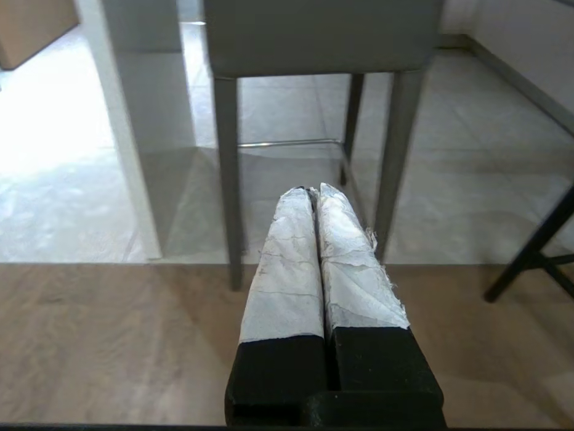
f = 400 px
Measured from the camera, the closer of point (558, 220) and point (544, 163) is point (558, 220).
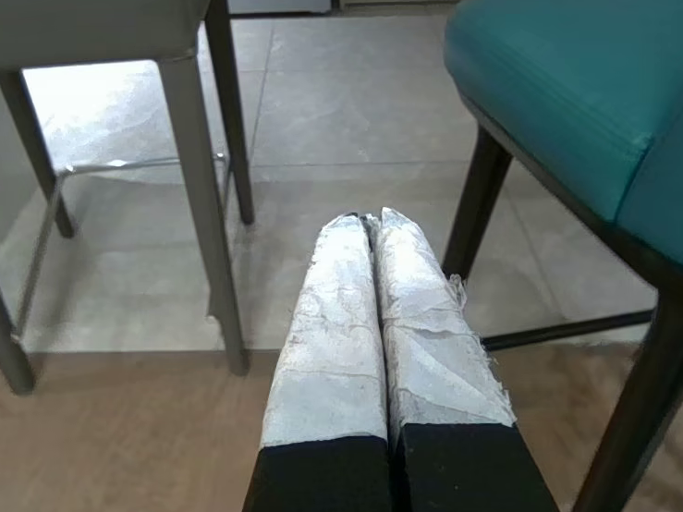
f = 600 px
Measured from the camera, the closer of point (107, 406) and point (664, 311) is point (664, 311).
